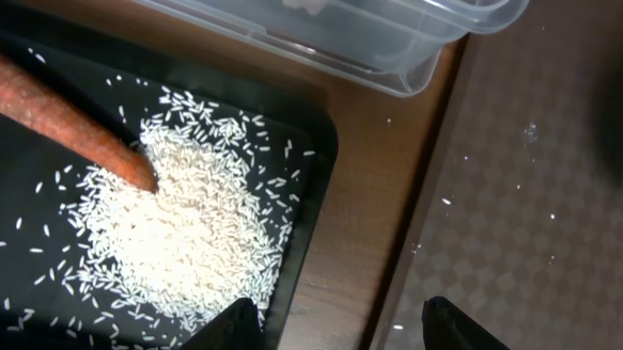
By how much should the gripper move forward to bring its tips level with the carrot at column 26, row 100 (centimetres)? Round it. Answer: roughly 11 cm
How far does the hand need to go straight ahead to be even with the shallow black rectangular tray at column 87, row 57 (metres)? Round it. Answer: roughly 0.15 m
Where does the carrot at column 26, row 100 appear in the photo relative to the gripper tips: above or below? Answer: above
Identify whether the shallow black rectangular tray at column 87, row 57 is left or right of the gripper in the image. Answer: left
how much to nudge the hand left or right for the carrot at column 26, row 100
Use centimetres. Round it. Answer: left 16 cm
